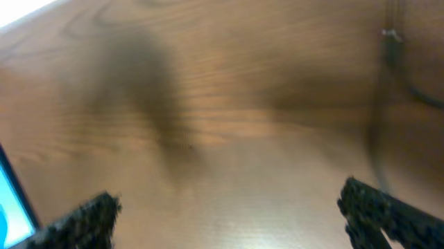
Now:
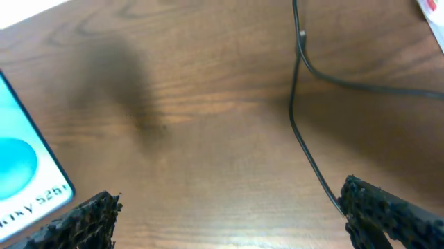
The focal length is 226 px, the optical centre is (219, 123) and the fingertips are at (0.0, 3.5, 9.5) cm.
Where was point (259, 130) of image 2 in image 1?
[320, 166]
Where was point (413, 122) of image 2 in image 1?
out of view
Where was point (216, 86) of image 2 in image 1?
[260, 101]
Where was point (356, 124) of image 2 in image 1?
out of view
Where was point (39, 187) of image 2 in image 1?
out of view
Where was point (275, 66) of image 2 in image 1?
[346, 80]
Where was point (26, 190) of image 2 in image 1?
out of view
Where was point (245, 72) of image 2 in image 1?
[303, 85]
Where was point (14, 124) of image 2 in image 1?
out of view
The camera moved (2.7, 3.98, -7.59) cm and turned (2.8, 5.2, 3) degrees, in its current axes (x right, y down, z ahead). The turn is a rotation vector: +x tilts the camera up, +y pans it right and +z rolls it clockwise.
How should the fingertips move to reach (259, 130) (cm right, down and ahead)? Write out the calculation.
In image 1: (320, 166)
Lens distortion: small
Corrected for the turn = (320, 166) rotated by (-2.8, -5.2, -3) degrees = (299, 171)
Shift in y = 171 - 130 = 41 px
Pixels from centre = 171 - 123 = 48 px
Depth = (focal length * move down - pixels from centre * move ahead) / shift = (226 * 3.98 - 48 * (-7.59)) / 41 = (899.48 - (-364.32)) / 41 = 1263.8 / 41 = 30.8 cm
Right of the camera = (x - centre x) * depth / focal length = (259 - 219) * 30.8 / 226 = 5.5 cm
Down from the camera = (y - centre y) * depth / focal length = (130 - 123) * 30.8 / 226 = 1.0 cm
From the fingertips = (right, down, depth) - fingertips = (5.5, 1.0, 30.8) - (0.0, 3.5, 9.5) = (5.5, -2.5, 21.3) cm
Between the fingers? no
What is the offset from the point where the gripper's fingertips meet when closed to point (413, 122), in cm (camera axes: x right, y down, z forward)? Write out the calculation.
In image 1: out of view, so can't triangulate
Depth by eye: about 24.9 cm
Right of the camera: about 21.6 cm
Down from the camera: about -0.1 cm
From the fingertips = (right, down, depth) - fingertips = (21.6, -0.1, 24.9) - (0.0, 3.5, 9.5) = (21.6, -3.6, 15.4) cm
Between the fingers? no
